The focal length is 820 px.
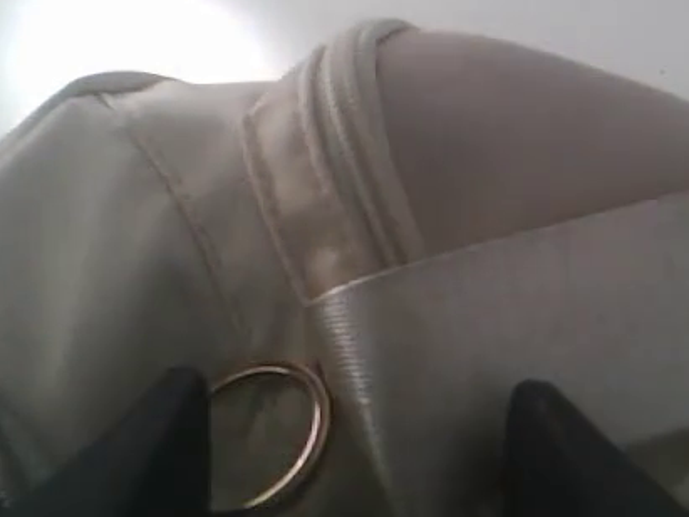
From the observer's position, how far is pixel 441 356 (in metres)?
0.131

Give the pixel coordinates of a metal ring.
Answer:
(265,440)

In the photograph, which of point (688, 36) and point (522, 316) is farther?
point (688, 36)

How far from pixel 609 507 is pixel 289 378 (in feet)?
0.214

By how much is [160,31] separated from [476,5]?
24.2 cm

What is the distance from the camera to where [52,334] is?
0.144 m

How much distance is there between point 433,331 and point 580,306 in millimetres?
25

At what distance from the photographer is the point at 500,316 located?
0.133 meters

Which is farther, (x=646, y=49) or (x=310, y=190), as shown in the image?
(x=646, y=49)

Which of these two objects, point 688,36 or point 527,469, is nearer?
point 527,469

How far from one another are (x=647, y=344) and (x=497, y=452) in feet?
0.099

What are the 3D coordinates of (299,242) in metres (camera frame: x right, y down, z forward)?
(-0.008, -0.003, 0.143)

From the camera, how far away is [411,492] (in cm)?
12.7

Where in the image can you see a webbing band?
(580,304)

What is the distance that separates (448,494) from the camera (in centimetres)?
12.8

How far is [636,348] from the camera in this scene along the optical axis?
0.133 meters

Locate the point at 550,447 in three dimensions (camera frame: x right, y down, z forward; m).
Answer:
(0.024, 0.022, 0.099)

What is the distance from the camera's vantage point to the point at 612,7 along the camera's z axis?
29.5cm

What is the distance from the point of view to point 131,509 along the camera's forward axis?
85mm
